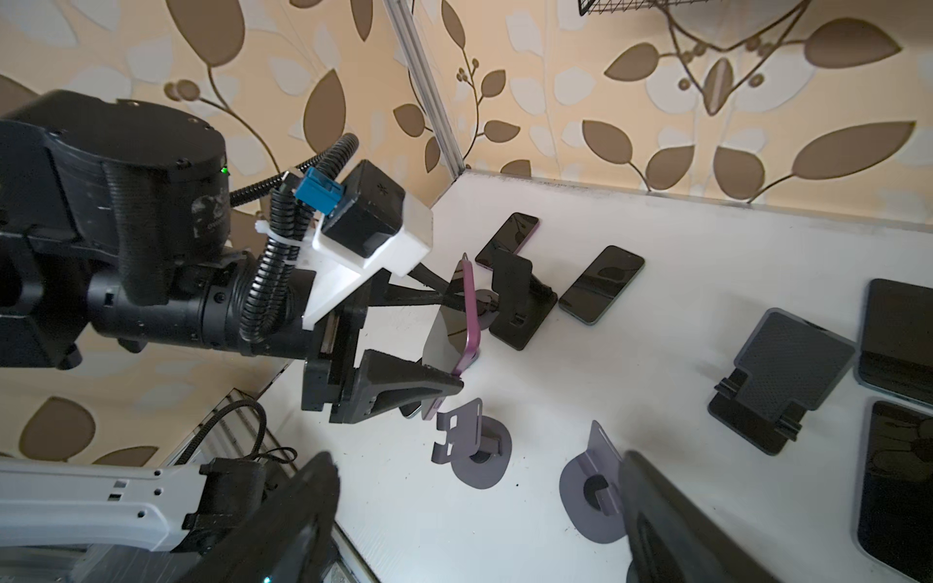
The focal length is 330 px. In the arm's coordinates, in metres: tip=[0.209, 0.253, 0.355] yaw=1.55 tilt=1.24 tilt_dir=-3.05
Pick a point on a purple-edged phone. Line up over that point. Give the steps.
Purple-edged phone: pixel (473, 313)
Going straight down, the gripper lands at: (585, 575)
Error right in the image: about -0.031 m
Error up in the image: about 0.124 m
Image right, in the arm's axes = (cos(yaw), sin(yaw)) = (cos(1.55), sin(1.55)) = (0.021, 1.000)
Image up, in the arm's axes = (-sin(yaw), cos(yaw)) = (-1.000, 0.021)
Move = error right * image right + error up * image up = -0.031 * (0.021, 1.000) + 0.124 * (-1.000, 0.021) = (-0.125, -0.028) m
Goal = tip + move = (0.209, 0.253) + (-0.125, -0.028) = (0.084, 0.225) m
Length of the move = sqrt((-0.125)^2 + (-0.028)^2) = 0.128 m
Lined up before moving (within 0.02 m)? 0.128 >= 0.02, so no
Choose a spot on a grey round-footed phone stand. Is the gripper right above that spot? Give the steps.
Grey round-footed phone stand: pixel (473, 444)
Going straight down, the gripper lands at: (585, 575)
Error right in the image: about -0.090 m
Error up in the image: about 0.099 m
Image right, in the arm's axes = (cos(yaw), sin(yaw)) = (cos(1.55), sin(1.55)) = (0.021, 1.000)
Image up, in the arm's axes = (-sin(yaw), cos(yaw)) = (-1.000, 0.021)
Move = error right * image right + error up * image up = -0.090 * (0.021, 1.000) + 0.099 * (-1.000, 0.021) = (-0.101, -0.088) m
Goal = tip + move = (0.209, 0.253) + (-0.101, -0.088) = (0.108, 0.165) m
Length of the move = sqrt((-0.101)^2 + (-0.088)^2) = 0.134 m
Lined up (within 0.02 m)? 0.134 >= 0.02, so no
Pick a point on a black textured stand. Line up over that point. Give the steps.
Black textured stand: pixel (787, 372)
Going straight down, the gripper lands at: (585, 575)
Error right in the image: about 0.222 m
Error up in the image: about 0.129 m
Image right, in the arm's axes = (cos(yaw), sin(yaw)) = (cos(1.55), sin(1.55)) = (0.021, 1.000)
Image up, in the arm's axes = (-sin(yaw), cos(yaw)) = (-1.000, 0.021)
Move = error right * image right + error up * image up = 0.222 * (0.021, 1.000) + 0.129 * (-1.000, 0.021) = (-0.124, 0.225) m
Goal = tip + move = (0.209, 0.253) + (-0.124, 0.225) = (0.085, 0.478) m
Length of the move = sqrt((-0.124)^2 + 0.225^2) = 0.257 m
Lined up before moving (within 0.02 m)? 0.257 >= 0.02, so no
